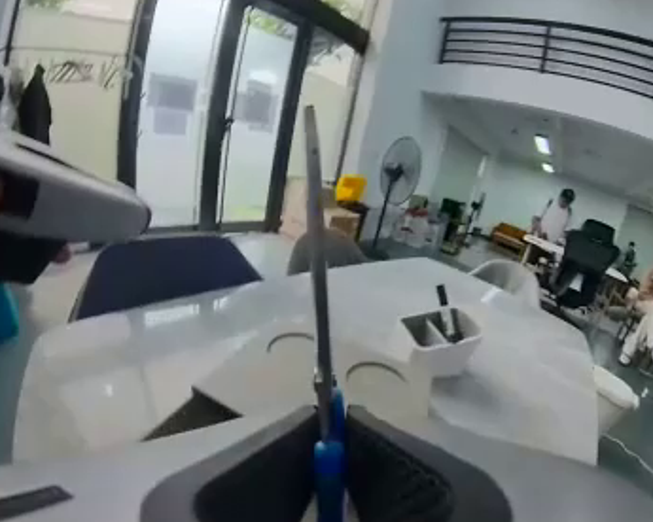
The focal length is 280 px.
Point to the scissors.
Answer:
(324, 371)

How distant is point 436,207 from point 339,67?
3.44 meters

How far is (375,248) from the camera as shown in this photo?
342.3cm

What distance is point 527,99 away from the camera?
2751mm

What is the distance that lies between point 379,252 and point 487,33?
11.518 feet

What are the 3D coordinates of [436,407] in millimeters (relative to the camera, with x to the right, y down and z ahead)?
(148, 199, 342)

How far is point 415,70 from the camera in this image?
137.28 inches

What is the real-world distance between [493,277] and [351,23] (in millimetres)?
3281

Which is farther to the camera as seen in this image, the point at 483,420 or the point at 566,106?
the point at 566,106

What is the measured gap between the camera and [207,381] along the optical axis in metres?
0.27

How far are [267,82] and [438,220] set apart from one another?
320.6cm

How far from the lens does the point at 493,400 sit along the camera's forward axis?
14.38 inches

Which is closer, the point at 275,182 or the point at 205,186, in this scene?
the point at 205,186

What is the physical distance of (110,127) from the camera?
5.766ft

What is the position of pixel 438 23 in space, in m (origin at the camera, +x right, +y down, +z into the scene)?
(1.626, -3.572, 3.369)

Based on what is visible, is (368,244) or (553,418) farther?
(368,244)

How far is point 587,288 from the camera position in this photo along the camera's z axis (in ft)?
6.41

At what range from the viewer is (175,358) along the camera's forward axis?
1.134ft
